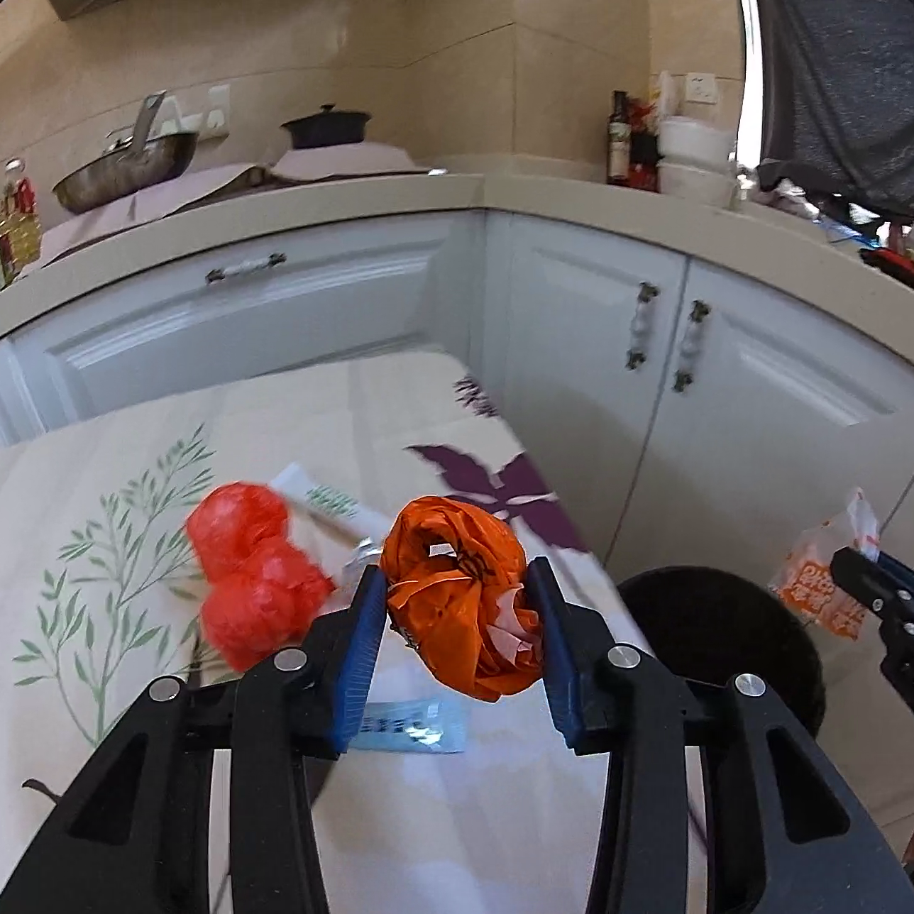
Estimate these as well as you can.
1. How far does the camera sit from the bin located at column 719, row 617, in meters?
I'd estimate 0.418 m.
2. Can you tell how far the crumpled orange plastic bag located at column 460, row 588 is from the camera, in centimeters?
The camera is 10.3 cm from the crumpled orange plastic bag located at column 460, row 588.
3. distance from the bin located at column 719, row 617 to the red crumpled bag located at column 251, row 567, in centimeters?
Approximately 48.5 cm.
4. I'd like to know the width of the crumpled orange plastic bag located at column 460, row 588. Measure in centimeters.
Maybe 3.4 cm.
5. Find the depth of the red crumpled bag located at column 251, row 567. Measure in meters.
It's about 0.166 m away.
